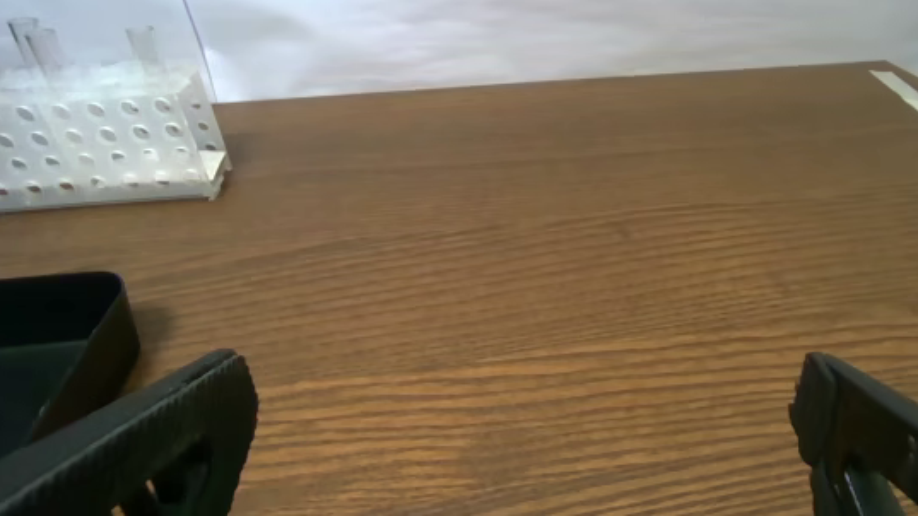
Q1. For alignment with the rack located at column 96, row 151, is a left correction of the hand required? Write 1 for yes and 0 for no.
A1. 1

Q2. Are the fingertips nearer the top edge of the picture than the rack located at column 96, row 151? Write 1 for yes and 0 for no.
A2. 0.

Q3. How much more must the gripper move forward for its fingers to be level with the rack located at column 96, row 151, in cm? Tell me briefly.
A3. Close to 26.4cm.

